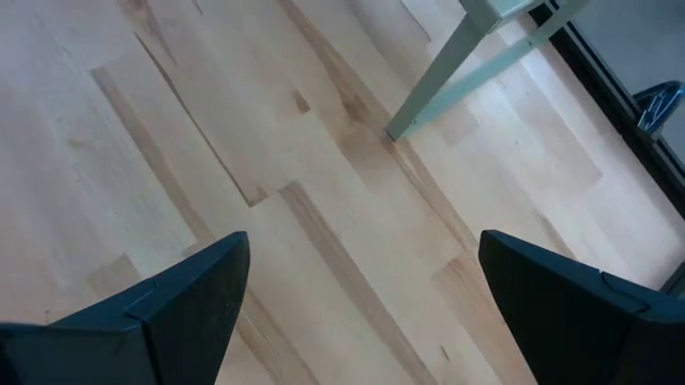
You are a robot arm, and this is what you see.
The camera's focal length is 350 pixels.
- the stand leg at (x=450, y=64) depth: 206 mm.
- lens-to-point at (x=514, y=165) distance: 328 mm.
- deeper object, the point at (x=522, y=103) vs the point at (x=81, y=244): The point at (x=522, y=103).
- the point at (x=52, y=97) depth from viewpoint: 252 mm.
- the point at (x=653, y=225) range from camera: 349 mm.
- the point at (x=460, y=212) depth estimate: 305 mm.
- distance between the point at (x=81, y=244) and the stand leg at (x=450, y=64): 268 mm.
